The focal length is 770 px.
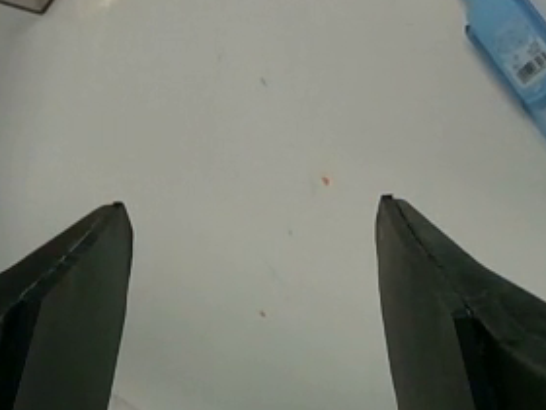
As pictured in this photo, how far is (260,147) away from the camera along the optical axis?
379 mm

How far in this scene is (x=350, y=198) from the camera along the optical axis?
34.1 centimetres

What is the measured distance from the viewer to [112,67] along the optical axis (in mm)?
461

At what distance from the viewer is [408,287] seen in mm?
114

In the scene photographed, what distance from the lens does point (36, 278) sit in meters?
0.11

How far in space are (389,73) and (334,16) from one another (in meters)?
0.04

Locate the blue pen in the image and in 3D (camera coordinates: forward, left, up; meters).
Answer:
(545,75), at (0.278, -0.100, 0.047)

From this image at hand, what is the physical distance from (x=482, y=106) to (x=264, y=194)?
0.382ft

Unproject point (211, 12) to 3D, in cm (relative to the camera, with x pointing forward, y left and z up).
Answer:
(41.0, 3.3, 10.4)

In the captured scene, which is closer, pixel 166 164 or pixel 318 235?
pixel 318 235

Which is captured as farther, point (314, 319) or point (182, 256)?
point (182, 256)

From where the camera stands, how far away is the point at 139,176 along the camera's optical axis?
0.43 metres

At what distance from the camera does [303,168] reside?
1.181 ft

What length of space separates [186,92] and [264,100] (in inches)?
2.25

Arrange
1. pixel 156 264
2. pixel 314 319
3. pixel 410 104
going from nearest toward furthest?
pixel 410 104
pixel 314 319
pixel 156 264

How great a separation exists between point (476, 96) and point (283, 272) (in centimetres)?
12.0

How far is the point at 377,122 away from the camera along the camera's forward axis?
13.23 inches

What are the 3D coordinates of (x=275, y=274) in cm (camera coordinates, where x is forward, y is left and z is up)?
(36.4, -0.1, -3.1)
